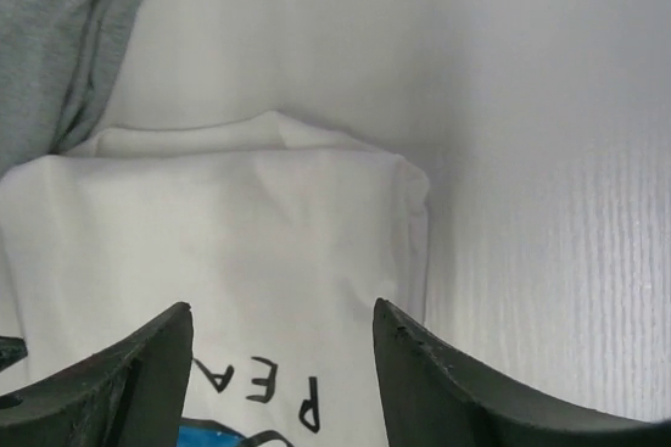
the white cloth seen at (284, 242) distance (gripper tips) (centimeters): 9
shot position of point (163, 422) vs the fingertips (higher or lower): lower
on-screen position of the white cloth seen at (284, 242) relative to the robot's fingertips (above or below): above
